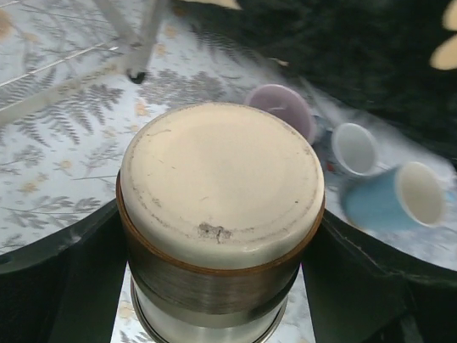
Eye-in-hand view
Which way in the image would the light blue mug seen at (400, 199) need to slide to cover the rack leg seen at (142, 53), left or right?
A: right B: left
B: left
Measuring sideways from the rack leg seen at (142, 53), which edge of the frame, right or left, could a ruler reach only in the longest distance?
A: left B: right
B: right
